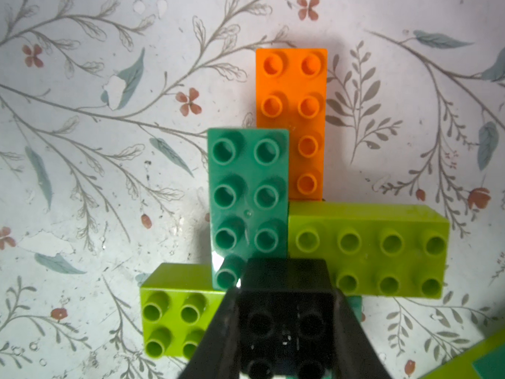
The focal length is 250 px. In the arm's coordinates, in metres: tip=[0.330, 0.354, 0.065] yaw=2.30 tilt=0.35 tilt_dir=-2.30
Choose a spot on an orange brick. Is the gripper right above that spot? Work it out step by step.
Orange brick: pixel (292, 71)
Going straight down, the gripper lands at: (287, 303)
Error right in the picture ≈ 0.000 m
Error up in the picture ≈ 0.084 m
Picture right, in the arm's axes = (cos(yaw), sin(yaw)) = (cos(2.30), sin(2.30)) = (-0.666, 0.746)
Picture up, in the arm's axes = (-sin(yaw), cos(yaw)) = (-0.746, -0.666)
Move = error right × picture right + error up × picture up = 0.000 × (-0.666, 0.746) + 0.084 × (-0.746, -0.666) = (-0.063, -0.056) m
New position = tip + move = (0.330, 0.354) + (-0.063, -0.056) = (0.267, 0.298) m
Length of the move = √((-0.063)² + (-0.056)²) = 0.084 m
Lined up (within 0.02 m)? 0.084 ≥ 0.02, so no
